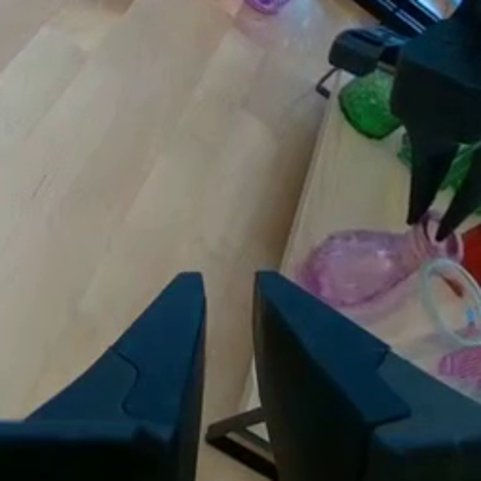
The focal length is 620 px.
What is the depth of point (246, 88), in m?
0.607
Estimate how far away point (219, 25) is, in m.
0.635
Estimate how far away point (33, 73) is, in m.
0.493
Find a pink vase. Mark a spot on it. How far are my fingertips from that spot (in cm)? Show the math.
Where the fingertips would meet: at (224, 296), depth ≈ 11.0 cm
Pink vase: at (362, 259), depth ≈ 40.4 cm
Forward = object depth − fingertip depth = 40.4 − 11.0 = 29.4 cm
Right of the fingertips ≈ 11.8 cm
Down from the fingertips ≈ 2.7 cm
Total distance = √(forward² + right² + down²) = √(29.4² + 11.8² + 2.7²) = 31.8 cm
